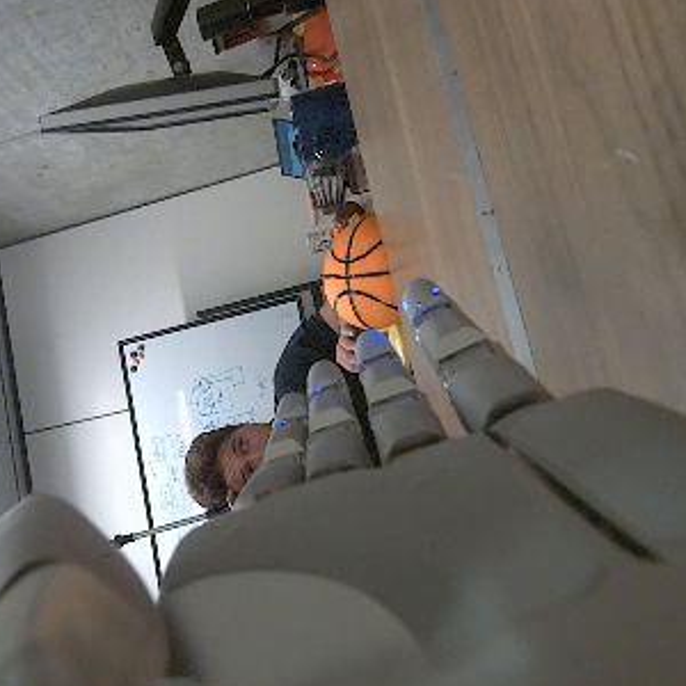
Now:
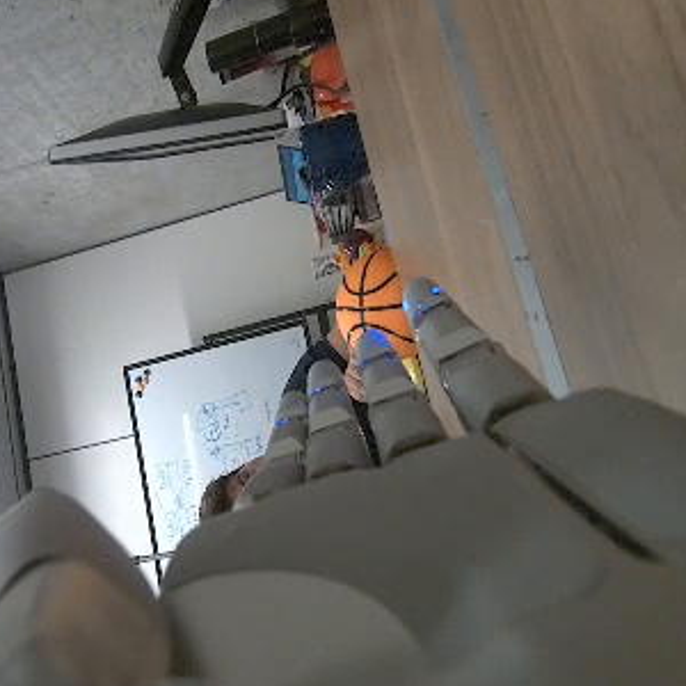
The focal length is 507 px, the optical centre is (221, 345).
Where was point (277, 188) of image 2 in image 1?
[273, 163]
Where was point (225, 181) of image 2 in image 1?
[220, 155]
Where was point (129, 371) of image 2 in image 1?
[124, 346]
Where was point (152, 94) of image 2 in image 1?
[145, 65]
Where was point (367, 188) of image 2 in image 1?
[356, 158]
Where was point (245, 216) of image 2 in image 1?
[240, 191]
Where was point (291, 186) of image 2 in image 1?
[286, 161]
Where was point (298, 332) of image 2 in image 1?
[292, 307]
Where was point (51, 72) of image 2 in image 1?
[43, 40]
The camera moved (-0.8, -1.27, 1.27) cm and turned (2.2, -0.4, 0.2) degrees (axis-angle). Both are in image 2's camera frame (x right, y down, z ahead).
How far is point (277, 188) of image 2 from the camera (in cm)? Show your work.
Same point in image 1: (273, 163)
Lens distortion: small, but non-square pixels can throw off triangulation
Depth ≈ 233.8 cm
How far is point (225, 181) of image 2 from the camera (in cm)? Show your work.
Same point in image 1: (220, 155)
Lens distortion: small, but non-square pixels can throw off triangulation
Depth ≈ 216.2 cm
